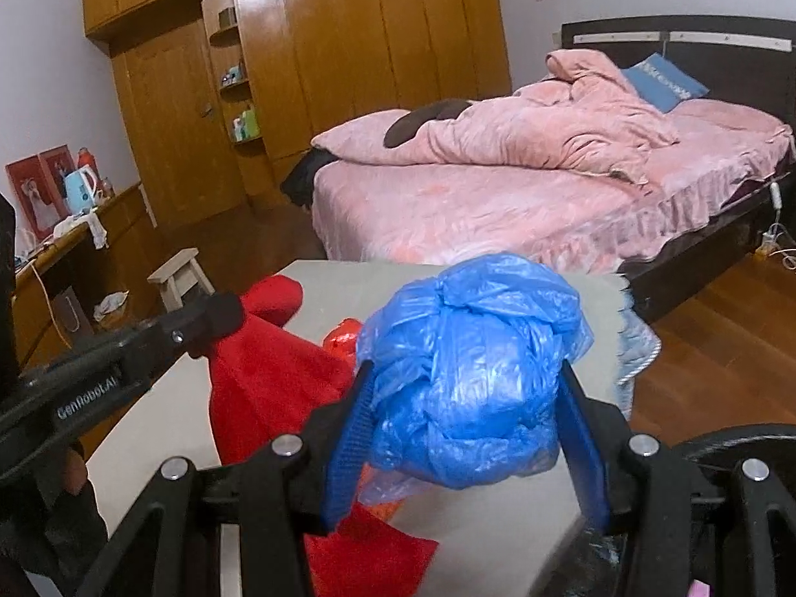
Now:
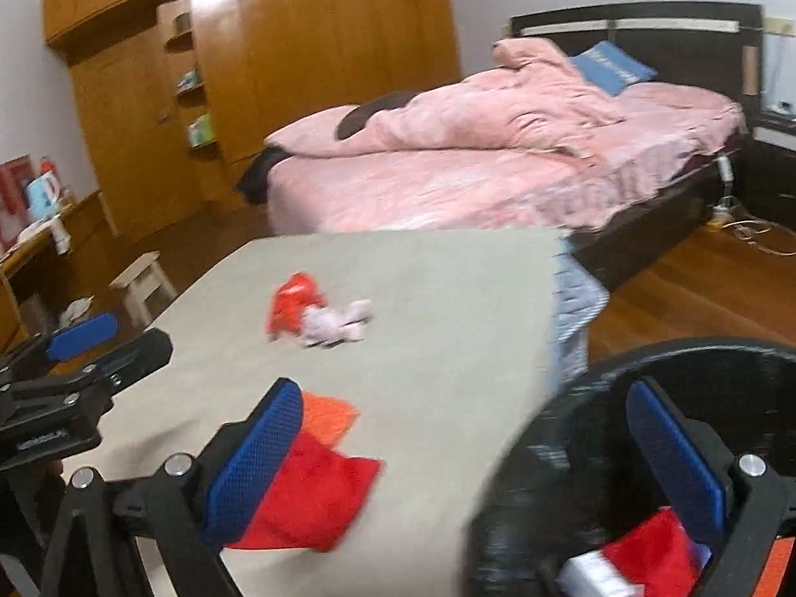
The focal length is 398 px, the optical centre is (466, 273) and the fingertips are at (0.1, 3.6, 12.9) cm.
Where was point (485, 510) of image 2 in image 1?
out of view
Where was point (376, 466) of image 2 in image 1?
[433, 548]
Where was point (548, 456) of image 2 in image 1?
[607, 554]
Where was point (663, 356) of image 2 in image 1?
[721, 446]
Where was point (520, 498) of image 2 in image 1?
out of view
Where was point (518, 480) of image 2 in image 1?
[574, 582]
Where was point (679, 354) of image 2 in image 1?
[736, 444]
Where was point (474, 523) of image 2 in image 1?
out of view
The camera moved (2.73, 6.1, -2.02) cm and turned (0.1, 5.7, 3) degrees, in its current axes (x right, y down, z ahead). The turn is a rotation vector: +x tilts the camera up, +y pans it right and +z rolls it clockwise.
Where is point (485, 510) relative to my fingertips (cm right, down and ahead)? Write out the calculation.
Same point in image 1: out of view, so can't triangulate
Depth ≈ 18.9 cm
Right of the camera ≈ 1.0 cm
Down from the camera ≈ 12.9 cm
From the fingertips = (right, down, depth) - fingertips = (1.0, 12.9, 18.9) - (0.1, 3.6, 12.9) = (0.9, 9.3, 6.0) cm
Would closing now pinch that exact spot? no
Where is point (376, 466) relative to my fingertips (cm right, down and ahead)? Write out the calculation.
Same point in image 1: (433, 548)
Lens distortion: too large to triangulate
Depth ≈ 24.6 cm
Right of the camera ≈ -6.2 cm
Down from the camera ≈ 13.3 cm
From the fingertips = (right, down, depth) - fingertips = (-6.2, 13.3, 24.6) - (0.1, 3.6, 12.9) = (-6.3, 9.7, 11.7) cm
Would closing now pinch that exact spot? no
